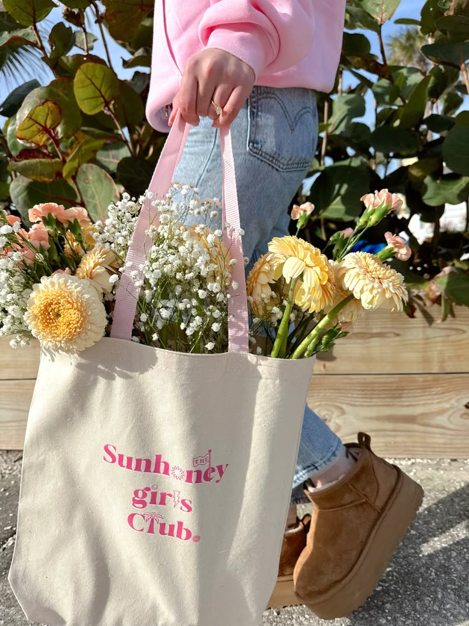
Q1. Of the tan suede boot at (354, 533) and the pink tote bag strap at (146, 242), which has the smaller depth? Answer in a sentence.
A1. The nearer one is the pink tote bag strap.

